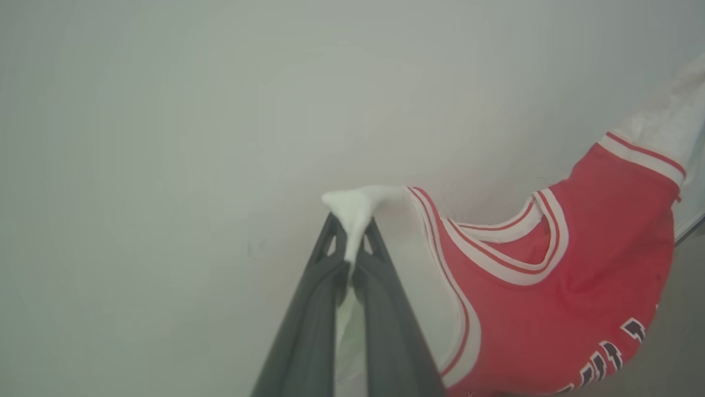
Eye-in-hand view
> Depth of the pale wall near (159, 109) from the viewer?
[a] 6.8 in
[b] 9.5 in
b
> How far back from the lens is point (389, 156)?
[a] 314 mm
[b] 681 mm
a
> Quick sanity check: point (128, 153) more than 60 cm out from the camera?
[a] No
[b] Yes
a
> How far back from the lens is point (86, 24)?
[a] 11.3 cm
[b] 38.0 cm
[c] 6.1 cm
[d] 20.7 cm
d
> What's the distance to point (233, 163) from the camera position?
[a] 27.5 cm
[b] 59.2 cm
a
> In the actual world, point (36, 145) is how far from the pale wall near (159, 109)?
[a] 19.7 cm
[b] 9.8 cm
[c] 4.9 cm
b
